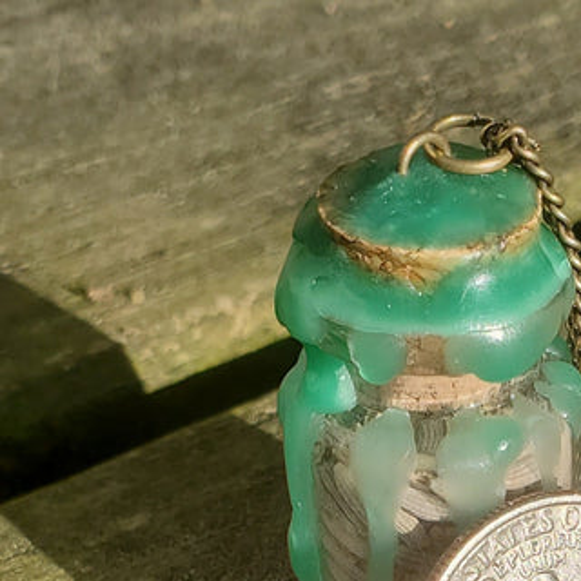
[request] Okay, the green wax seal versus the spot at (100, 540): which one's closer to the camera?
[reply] green wax seal
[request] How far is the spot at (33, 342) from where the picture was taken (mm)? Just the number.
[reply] 226
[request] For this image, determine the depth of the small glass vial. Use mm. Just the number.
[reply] 171
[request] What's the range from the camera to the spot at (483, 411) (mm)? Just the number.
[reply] 173
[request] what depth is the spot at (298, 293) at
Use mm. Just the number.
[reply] 168
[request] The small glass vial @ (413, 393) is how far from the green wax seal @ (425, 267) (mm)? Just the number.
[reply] 12
